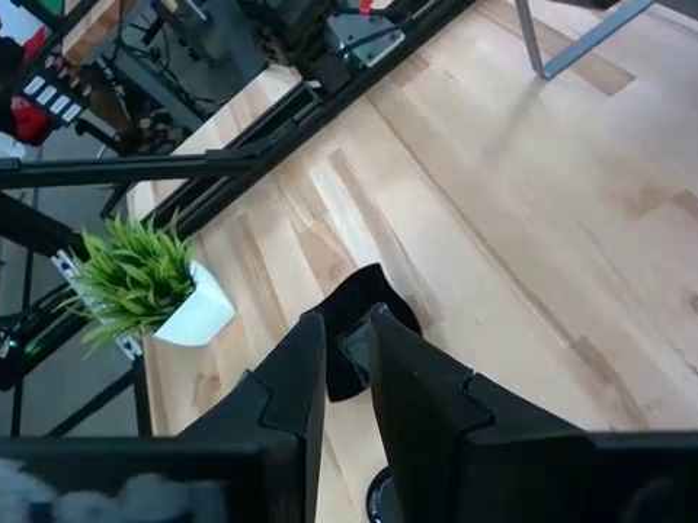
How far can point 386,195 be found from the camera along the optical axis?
0.452 metres

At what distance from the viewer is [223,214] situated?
0.568 metres

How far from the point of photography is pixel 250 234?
0.527 m

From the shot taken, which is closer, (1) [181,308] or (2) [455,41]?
(1) [181,308]

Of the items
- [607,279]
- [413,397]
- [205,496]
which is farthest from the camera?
[607,279]

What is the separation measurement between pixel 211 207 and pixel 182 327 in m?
0.178

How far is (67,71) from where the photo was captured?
1.393 m

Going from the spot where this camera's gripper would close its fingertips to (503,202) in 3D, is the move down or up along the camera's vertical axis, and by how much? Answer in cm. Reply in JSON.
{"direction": "up", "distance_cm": 6.5}

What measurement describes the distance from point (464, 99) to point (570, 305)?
8.80 inches

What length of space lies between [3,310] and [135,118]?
154.6 centimetres

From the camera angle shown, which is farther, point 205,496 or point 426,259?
point 426,259

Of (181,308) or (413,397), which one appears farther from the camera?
(181,308)

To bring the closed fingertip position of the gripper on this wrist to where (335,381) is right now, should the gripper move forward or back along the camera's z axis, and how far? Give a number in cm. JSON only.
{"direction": "forward", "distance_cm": 25.0}

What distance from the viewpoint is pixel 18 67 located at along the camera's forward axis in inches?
56.76

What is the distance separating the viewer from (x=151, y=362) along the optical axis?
52.0cm

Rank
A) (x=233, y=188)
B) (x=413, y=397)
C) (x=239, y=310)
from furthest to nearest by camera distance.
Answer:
(x=233, y=188)
(x=239, y=310)
(x=413, y=397)

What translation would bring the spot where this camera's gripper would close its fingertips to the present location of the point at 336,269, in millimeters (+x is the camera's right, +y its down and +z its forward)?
(-14, -10, 334)

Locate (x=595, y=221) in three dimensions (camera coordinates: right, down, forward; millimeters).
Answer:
(173, -28, 347)

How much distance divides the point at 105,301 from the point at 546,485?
41.7 cm

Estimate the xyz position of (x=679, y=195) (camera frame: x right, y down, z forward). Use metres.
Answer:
(0.217, -0.044, 0.327)

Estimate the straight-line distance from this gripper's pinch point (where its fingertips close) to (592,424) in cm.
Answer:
24.9

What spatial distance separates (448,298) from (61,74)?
1.532m

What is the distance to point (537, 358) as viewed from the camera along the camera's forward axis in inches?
12.87

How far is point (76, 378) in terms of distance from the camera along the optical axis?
199.8 centimetres

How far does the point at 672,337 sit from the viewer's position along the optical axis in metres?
0.296

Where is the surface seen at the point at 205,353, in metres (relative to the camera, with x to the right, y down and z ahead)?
(-0.150, 0.096, 0.483)

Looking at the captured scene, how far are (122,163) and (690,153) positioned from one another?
0.497m
